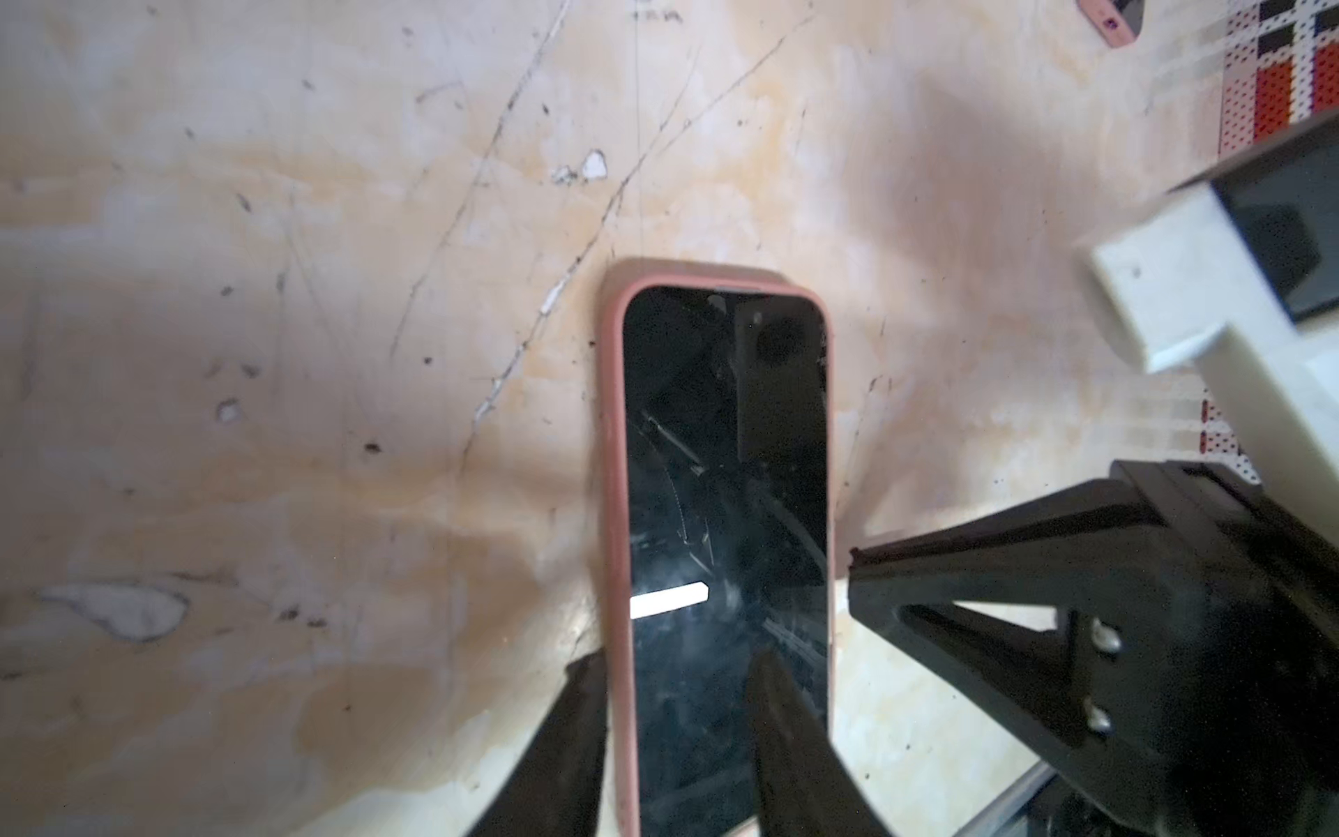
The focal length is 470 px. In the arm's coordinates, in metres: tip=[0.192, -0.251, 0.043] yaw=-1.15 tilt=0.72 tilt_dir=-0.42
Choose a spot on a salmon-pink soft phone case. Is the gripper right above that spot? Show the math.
Salmon-pink soft phone case: pixel (625, 742)
Spot straight below the gripper: (617, 635)
Offset right in the picture: about 0.002 m
Offset up in the picture: about -0.026 m
Picture right, in the arm's axes = (cos(yaw), sin(yaw)) = (cos(-1.15), sin(-1.15)) = (0.408, -0.913)
Picture up, in the arm's axes = (-sin(yaw), cos(yaw)) = (0.913, 0.408)
Move = offset right * picture right + offset up * picture up = 0.002 * (0.408, -0.913) + (-0.026) * (0.913, 0.408) = (-0.023, -0.012) m
New position = tip + move = (0.192, -0.251) + (-0.023, -0.012) = (0.169, -0.263) m
Length of the move = sqrt((-0.023)^2 + (-0.012)^2) = 0.026 m
Lined up (within 0.02 m)? 0.026 >= 0.02, so no
